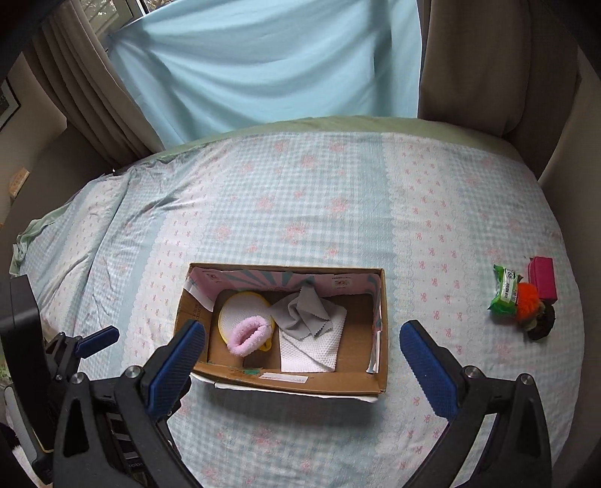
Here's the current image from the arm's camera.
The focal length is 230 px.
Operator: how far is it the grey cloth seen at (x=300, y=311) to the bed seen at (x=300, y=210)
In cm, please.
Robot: 22.6
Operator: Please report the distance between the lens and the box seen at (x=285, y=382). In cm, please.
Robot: 27.3
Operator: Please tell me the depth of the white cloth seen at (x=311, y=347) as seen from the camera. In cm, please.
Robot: 35.3
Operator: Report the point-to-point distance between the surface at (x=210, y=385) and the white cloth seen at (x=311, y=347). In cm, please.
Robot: 21.0
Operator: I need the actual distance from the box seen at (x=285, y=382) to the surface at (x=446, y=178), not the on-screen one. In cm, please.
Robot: 54.9
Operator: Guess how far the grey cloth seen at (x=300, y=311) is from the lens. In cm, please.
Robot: 37.5
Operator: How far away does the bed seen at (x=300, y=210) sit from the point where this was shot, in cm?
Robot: 49.3
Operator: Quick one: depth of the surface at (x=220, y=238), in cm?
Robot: 50.9
